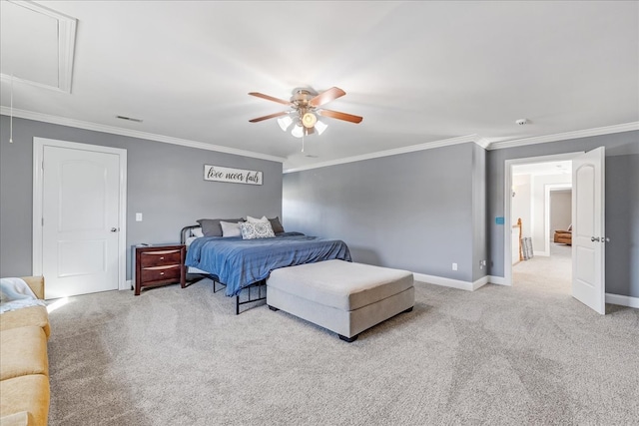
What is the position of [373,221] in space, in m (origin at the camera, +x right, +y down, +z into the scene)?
(1.08, 0.18, 5.77)

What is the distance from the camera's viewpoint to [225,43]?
81.4 inches

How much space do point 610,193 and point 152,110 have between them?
19.8 feet

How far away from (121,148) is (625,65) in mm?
5752

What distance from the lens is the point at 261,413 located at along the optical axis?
5.64 ft

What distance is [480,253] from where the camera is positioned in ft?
15.4

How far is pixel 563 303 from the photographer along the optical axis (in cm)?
381

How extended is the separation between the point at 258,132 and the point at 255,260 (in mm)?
2058

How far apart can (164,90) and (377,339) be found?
318 cm

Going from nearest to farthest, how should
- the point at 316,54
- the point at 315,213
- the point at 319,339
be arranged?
the point at 316,54 < the point at 319,339 < the point at 315,213

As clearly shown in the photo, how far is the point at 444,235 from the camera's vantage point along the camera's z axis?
4.74 meters

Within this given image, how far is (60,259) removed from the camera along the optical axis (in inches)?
152

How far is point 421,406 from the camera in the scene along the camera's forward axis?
1783 millimetres

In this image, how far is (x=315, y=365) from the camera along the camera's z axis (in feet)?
7.38

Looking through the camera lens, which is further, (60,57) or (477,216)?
(477,216)

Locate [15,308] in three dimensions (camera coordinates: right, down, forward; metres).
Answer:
(-2.33, 0.74, 2.22)

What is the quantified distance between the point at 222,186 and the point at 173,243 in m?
1.35

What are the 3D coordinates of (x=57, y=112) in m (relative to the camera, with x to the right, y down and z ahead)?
(-3.23, -1.24, 3.57)

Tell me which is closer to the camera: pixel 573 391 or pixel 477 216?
pixel 573 391

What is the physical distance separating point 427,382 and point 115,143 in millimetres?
4922

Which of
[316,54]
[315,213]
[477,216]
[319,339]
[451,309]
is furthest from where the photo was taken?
[315,213]

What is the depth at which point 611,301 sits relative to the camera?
392 centimetres

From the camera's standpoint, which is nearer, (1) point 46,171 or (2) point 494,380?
(2) point 494,380
